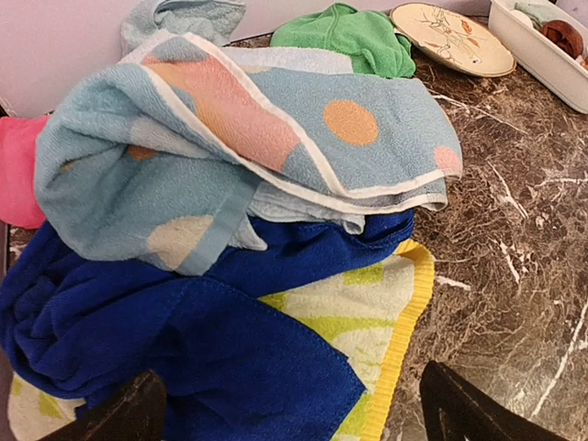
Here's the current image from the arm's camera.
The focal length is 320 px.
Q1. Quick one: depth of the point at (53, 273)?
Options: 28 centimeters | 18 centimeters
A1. 18 centimeters

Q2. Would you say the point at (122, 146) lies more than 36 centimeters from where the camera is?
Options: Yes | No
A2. No

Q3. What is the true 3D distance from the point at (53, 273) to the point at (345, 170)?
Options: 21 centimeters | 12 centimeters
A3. 21 centimeters

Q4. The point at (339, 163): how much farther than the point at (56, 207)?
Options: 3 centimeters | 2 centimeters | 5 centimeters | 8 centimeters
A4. 5 centimeters

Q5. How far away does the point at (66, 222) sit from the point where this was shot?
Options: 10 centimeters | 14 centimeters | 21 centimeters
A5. 14 centimeters

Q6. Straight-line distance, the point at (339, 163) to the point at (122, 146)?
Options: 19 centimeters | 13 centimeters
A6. 13 centimeters

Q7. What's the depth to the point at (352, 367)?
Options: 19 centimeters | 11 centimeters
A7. 19 centimeters

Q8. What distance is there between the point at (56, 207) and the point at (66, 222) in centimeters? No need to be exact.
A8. 1 centimeter.

